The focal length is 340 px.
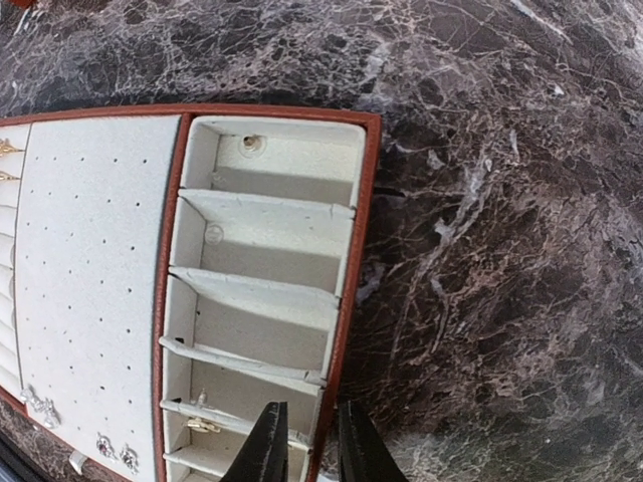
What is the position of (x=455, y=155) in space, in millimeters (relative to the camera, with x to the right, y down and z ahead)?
(48, -29, 106)

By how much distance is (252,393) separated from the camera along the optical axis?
0.113 metres

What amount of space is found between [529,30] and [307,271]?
12.7 centimetres

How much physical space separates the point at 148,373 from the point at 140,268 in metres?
0.036

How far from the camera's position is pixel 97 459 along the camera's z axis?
0.366ft

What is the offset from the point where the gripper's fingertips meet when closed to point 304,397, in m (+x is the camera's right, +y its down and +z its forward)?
(-0.003, 0.000, 0.014)

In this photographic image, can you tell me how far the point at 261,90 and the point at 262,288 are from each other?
2.83 inches

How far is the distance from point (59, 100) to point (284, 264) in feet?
0.500

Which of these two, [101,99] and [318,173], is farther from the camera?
[101,99]

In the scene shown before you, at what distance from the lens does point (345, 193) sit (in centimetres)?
10.9

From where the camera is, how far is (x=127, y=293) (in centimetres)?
10.5

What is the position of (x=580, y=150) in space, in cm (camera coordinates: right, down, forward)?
(9.8, -3.4, 9.7)

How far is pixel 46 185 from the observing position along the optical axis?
0.370ft

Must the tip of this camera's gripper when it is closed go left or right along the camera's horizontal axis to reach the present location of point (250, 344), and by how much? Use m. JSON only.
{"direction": "left", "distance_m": 0.022}

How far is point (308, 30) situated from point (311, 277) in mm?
92

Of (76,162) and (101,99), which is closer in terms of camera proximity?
(76,162)

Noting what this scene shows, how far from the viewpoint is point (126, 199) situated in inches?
4.09

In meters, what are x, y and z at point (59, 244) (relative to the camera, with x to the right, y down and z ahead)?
(-0.100, 0.001, 0.111)

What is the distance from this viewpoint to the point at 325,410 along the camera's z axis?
3.67 inches

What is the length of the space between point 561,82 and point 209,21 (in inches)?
5.66

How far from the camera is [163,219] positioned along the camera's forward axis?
0.101m

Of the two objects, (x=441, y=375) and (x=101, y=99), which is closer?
(x=441, y=375)

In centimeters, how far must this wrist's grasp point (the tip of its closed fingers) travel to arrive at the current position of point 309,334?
2.9

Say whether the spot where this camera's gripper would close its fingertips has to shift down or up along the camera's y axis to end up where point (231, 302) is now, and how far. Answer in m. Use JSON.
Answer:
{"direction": "up", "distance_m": 0.031}

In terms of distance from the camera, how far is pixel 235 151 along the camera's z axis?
115 millimetres
